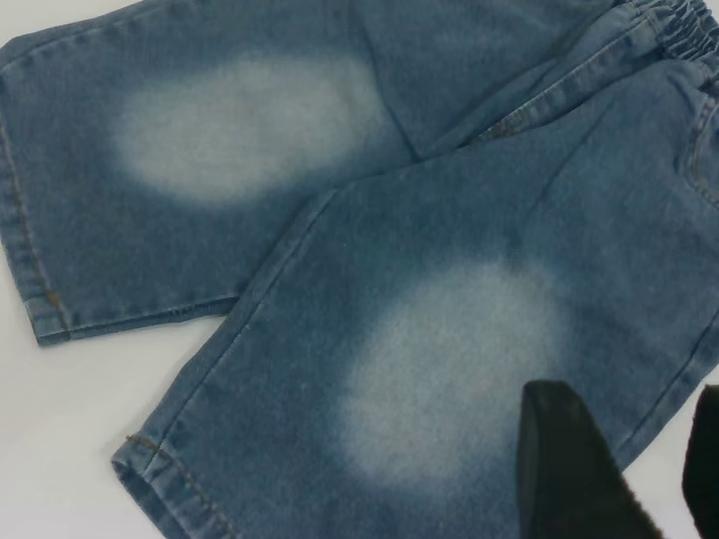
The image puts the surface at (338, 435) at a depth of 398 mm.
The camera is separated from the surface at (595, 154) by 469 mm.
The estimated depth of the surface at (651, 212) from the camera is 458 mm.
Subtracting the depth of the surface at (444, 461) from that of the surface at (337, 98) gives 89 mm.
Looking through the camera, the surface at (447, 328) is about 424 mm away.
